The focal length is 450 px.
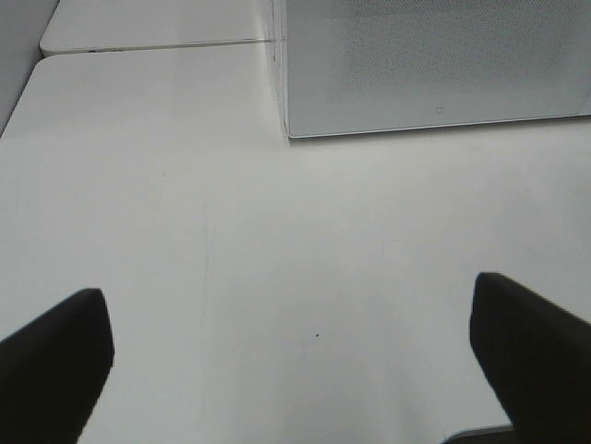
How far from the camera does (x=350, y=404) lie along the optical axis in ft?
1.141

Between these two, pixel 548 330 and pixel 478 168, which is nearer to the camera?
pixel 548 330

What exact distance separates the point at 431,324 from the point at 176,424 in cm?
21.9

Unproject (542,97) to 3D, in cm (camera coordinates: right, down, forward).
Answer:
(28.6, -12.0, 52.9)

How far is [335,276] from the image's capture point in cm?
42.4

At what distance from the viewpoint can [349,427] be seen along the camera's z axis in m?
0.337

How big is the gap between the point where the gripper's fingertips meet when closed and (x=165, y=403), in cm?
27.8

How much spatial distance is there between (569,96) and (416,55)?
207mm

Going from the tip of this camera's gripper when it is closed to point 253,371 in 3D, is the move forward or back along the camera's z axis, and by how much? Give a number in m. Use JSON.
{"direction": "forward", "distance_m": 0.245}

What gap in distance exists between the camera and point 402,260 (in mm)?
434

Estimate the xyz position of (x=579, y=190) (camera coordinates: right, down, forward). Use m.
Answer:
(0.304, -0.012, 0.491)

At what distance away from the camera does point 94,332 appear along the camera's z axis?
11.1cm

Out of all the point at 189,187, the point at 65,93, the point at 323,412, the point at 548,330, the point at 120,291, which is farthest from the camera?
the point at 65,93

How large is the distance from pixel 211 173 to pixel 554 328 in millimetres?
455

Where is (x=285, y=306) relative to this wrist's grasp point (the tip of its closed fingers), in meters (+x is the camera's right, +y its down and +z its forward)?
(-0.007, 0.061, 0.283)

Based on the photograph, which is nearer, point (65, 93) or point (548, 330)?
point (548, 330)

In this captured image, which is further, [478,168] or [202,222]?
[478,168]

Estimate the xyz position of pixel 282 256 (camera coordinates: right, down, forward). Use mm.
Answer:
(-11, 53, 439)

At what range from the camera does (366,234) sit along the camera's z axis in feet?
1.492

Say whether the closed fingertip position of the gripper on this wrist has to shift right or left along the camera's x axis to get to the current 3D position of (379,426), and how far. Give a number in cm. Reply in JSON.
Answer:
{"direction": "right", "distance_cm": 6.3}

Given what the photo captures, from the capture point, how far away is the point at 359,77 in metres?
0.478

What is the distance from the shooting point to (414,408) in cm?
34.5

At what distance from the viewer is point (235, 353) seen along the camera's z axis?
376mm

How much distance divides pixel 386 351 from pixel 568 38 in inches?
14.52

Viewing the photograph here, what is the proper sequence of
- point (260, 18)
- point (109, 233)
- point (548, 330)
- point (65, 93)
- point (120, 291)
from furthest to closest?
point (260, 18), point (65, 93), point (109, 233), point (120, 291), point (548, 330)

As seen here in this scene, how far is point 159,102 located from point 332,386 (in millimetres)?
427
